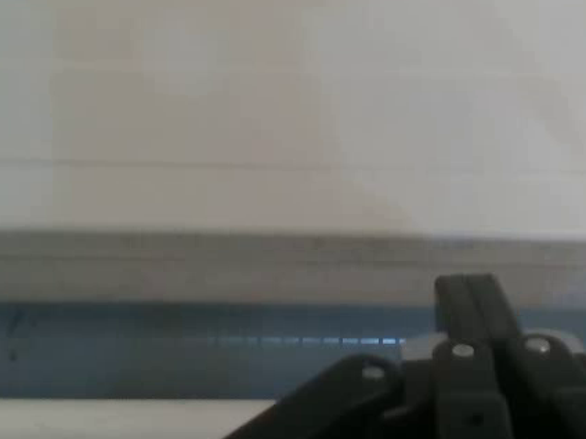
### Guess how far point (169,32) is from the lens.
It's roughly 10.4 inches from the lens.

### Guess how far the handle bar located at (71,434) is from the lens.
It's roughly 8.6 inches from the lens.

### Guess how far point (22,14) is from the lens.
It's roughly 10.4 inches from the lens.

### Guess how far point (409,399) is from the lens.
It's roughly 5.1 inches from the lens.

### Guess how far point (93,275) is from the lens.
It's roughly 10.0 inches from the lens.

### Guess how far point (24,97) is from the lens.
It's roughly 9.8 inches from the lens.

